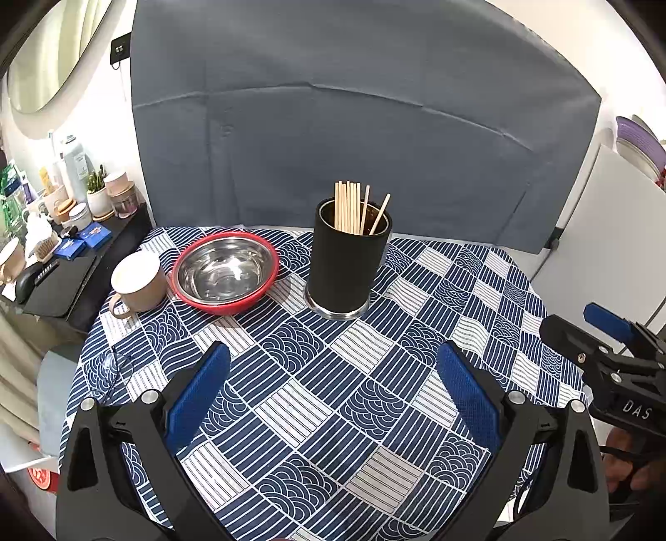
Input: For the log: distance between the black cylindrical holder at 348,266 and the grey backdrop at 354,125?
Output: 27 centimeters
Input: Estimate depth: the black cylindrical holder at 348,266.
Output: 35 centimeters
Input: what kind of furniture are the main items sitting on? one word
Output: Table
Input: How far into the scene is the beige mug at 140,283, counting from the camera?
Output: 32 centimeters
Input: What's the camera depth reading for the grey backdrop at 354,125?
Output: 42 centimeters
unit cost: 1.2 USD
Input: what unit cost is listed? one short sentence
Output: The unit cost is 1.2 USD.
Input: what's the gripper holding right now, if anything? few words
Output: Nothing, it's empty
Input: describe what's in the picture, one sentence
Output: Robot grippers with blue pads reach over a table with a blue and white patterned cloth, which holds a mug, a red-rimmed metal bowl and a black cylinder of wooden sticks, with a grey sheet behind and a cluttered side shelf on the left.
